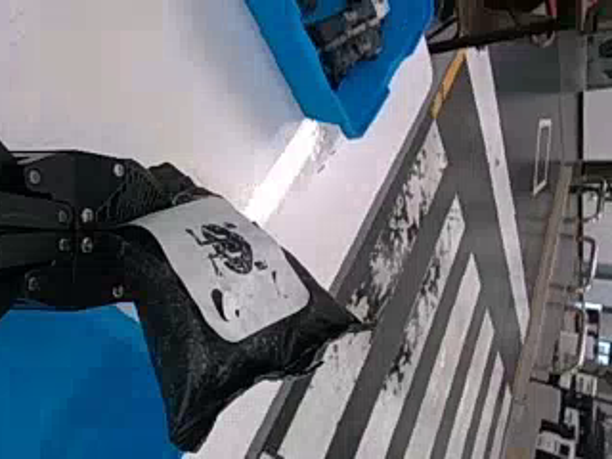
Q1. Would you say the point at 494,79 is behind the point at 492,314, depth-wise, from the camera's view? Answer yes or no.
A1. No

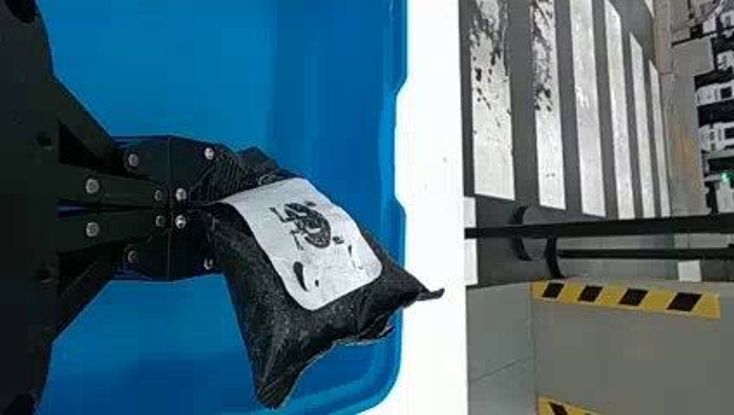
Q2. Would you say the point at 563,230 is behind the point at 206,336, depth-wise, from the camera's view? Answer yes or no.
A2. Yes

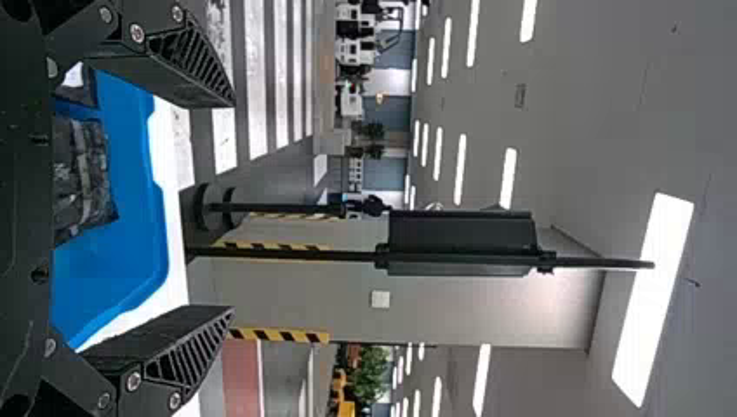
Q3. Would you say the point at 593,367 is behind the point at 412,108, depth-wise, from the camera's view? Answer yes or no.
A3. No

